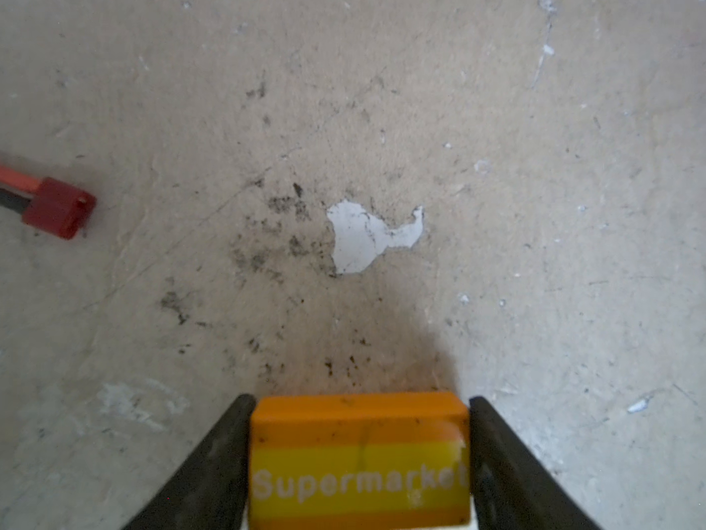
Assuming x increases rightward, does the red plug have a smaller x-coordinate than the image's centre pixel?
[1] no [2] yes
[2] yes
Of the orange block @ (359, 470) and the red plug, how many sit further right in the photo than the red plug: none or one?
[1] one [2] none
[1] one
